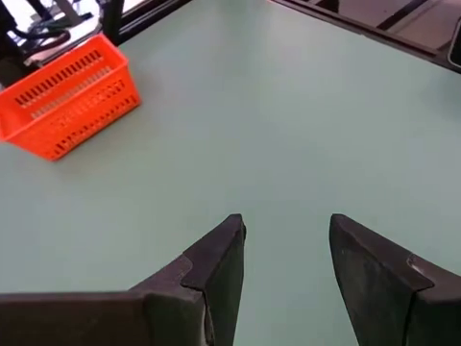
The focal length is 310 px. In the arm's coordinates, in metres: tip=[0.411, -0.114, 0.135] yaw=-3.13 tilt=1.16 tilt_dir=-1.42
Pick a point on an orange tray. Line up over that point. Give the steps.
Orange tray: at (61, 104)
Spot straight below the gripper: (331, 336)
Error right in the image ≈ -0.222 m
Error up in the image ≈ 0.207 m
Image right, in the arm's axes = (cos(yaw), sin(yaw)) = (cos(-3.13), sin(-3.13)) = (-1.000, -0.012)
Image up, in the arm's axes = (-sin(yaw), cos(yaw)) = (0.012, -1.000)
Move = error right · image right + error up · image up = -0.222 · (-1.000, -0.012) + 0.207 · (0.012, -1.000) = (0.224, -0.204) m
Goal = tip + move = (0.411, -0.114) + (0.224, -0.204) = (0.635, -0.318) m
Length of the move = √(0.224² + (-0.204)²) = 0.303 m
Lined up already (within 0.02 m)? 0.303 ≥ 0.02, so no
